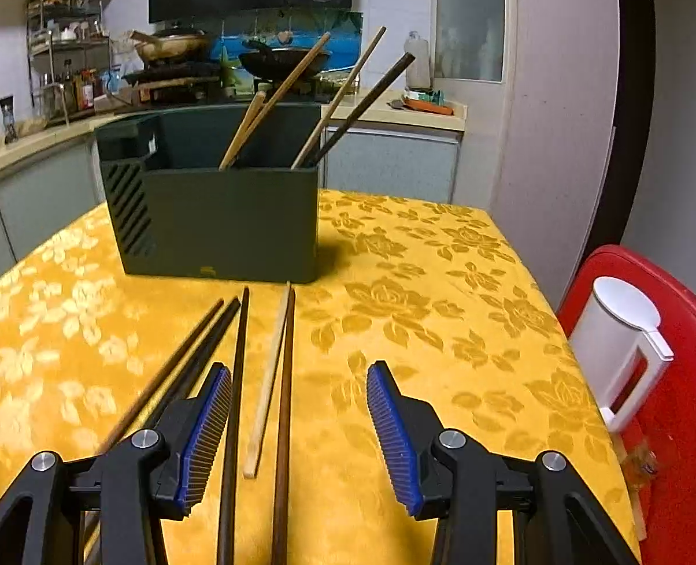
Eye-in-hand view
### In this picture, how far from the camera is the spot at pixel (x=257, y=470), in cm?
17.9 cm.

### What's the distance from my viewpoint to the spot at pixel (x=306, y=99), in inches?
40.4 in.

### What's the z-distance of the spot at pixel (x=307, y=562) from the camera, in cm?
13.6 cm.

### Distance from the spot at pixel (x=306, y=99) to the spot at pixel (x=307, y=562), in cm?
115.2 cm.

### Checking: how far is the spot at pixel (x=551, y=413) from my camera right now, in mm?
227 mm.

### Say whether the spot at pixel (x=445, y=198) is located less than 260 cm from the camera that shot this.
Yes.

